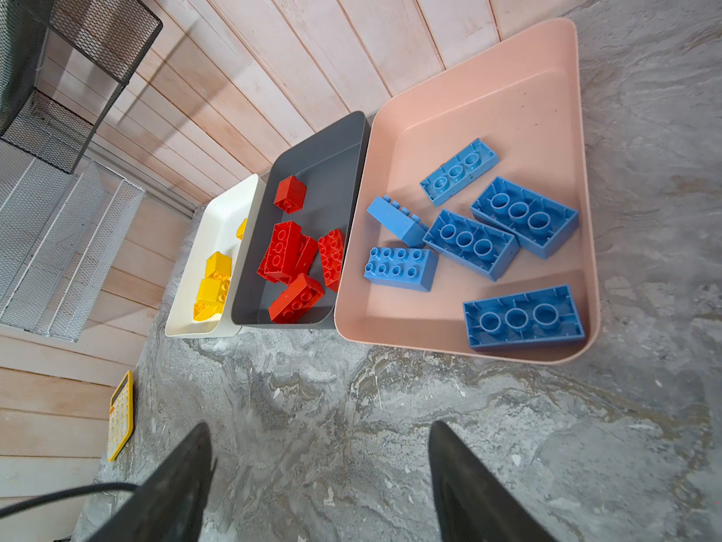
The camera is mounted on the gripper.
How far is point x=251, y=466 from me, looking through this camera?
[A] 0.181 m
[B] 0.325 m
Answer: [B]
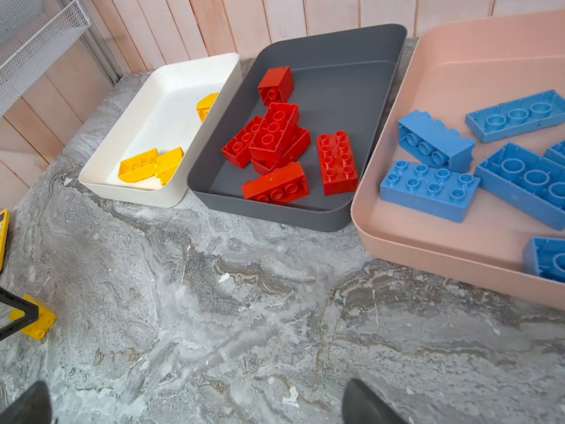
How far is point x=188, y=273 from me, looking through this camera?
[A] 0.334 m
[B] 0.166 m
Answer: [A]
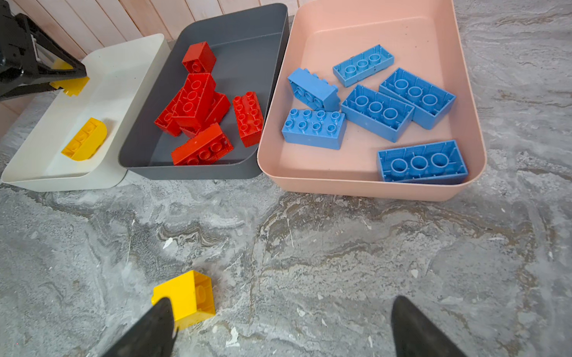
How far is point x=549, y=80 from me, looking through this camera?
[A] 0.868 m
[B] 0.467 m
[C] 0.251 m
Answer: [C]
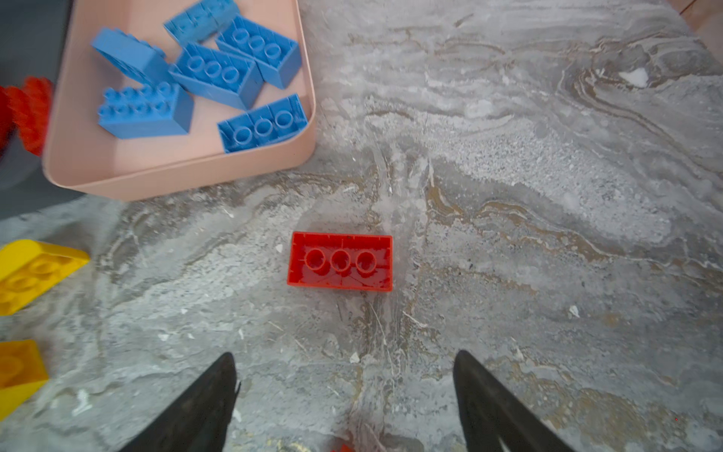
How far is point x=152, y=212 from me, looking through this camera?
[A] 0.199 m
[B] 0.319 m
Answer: [A]
